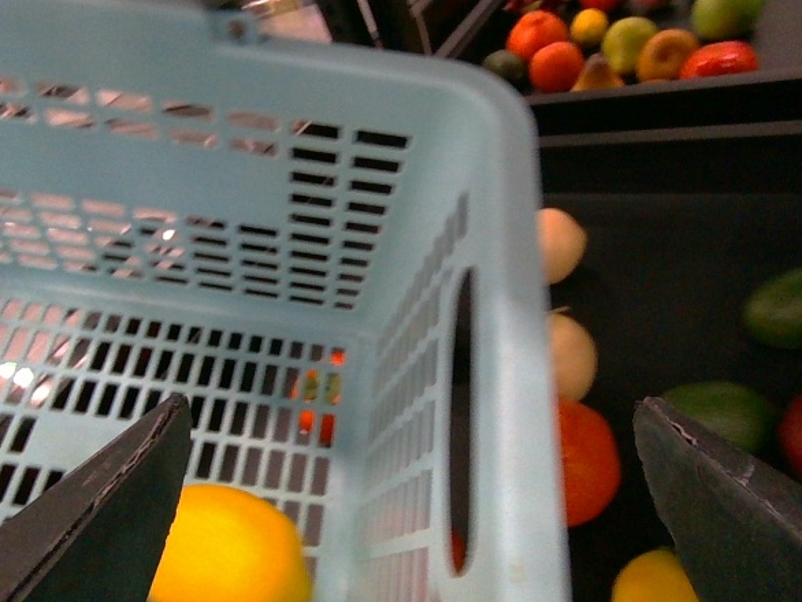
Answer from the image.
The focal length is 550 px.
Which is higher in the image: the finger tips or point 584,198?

In the image, point 584,198 appears higher than the finger tips.

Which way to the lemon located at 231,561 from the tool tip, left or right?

That's left.

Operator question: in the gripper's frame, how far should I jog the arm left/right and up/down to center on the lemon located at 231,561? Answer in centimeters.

Move 6.4cm left and 14.4cm down.

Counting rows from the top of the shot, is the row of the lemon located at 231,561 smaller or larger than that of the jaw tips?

The row number is larger for the lemon located at 231,561.

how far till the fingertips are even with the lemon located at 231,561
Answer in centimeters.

6.7cm from the fingertips.

